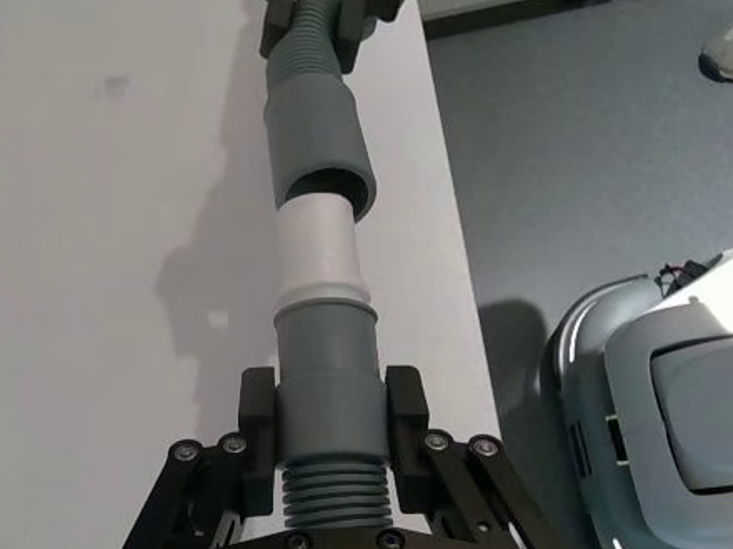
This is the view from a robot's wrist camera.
how wide would u say the white-tipped hose at (x=317, y=230) is
Answer: 21 mm
How far does the white-tipped hose at (x=317, y=230) lie from the point of view of this shot?
(A) 274 mm
(B) 85 mm
(C) 185 mm
(D) 125 mm
Answer: C
